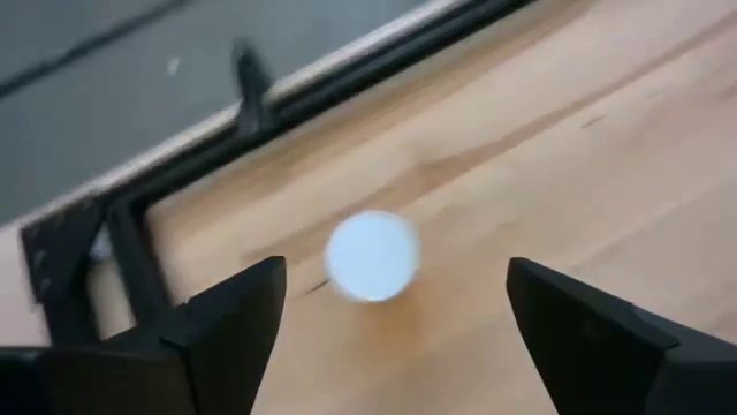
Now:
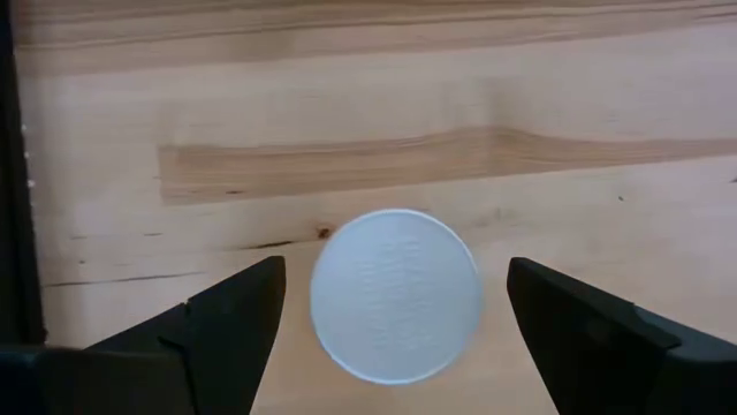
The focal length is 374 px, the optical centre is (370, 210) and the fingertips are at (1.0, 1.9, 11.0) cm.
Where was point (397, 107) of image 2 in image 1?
[360, 179]
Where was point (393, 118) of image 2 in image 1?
[359, 186]
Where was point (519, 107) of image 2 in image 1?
[435, 145]
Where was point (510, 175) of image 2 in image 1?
[442, 186]
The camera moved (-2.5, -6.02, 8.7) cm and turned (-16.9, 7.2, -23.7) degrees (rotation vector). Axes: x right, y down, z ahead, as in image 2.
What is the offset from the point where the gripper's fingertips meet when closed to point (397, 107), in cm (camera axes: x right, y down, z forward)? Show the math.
Same point in image 1: (360, 179)
Lens distortion: small
Without the rotation = (360, 179) rotated by (16.9, -7.2, 23.7) degrees = (350, 52)
Shift in y = 52 - 107 = -55 px
Pixels from centre = 52 - 210 = -158 px
Depth = (focal length * move down - pixels from centre * move ahead) / shift = (374 * (-6.02) - (-158) * 8.7) / (-55) = (-2251.48 - (-1374.6)) / (-55) = -876.88 / (-55) = 15.9 cm
Right of the camera = (x - centre x) * depth / focal length = (397 - 370) * 15.9 / 374 = 1.1 cm
Down from the camera = (y - centre y) * depth / focal length = (107 - 210) * 15.9 / 374 = -4.4 cm
From the fingertips = (right, down, depth) - fingertips = (1.1, -4.4, 15.9) - (1.0, 1.9, 11.0) = (0.1, -6.3, 4.9) cm
Between the fingers? no
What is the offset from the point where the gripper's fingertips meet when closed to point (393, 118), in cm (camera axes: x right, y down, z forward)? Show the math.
Same point in image 1: (359, 186)
Lens distortion: small
Without the rotation = (359, 186) rotated by (16.9, -7.2, 23.7) degrees = (346, 59)
Shift in y = 59 - 118 = -59 px
Pixels from centre = 59 - 210 = -151 px
Depth = (focal length * move down - pixels from centre * move ahead) / shift = (374 * (-6.02) - (-151) * 8.7) / (-59) = (-2251.48 - (-1313.7)) / (-59) = -937.78 / (-59) = 15.9 cm
Right of the camera = (x - centre x) * depth / focal length = (393 - 370) * 15.9 / 374 = 1.0 cm
Down from the camera = (y - centre y) * depth / focal length = (118 - 210) * 15.9 / 374 = -3.9 cm
From the fingertips = (right, down, depth) - fingertips = (1.0, -3.9, 15.9) - (1.0, 1.9, 11.0) = (0.0, -5.8, 4.9) cm
Between the fingers? no
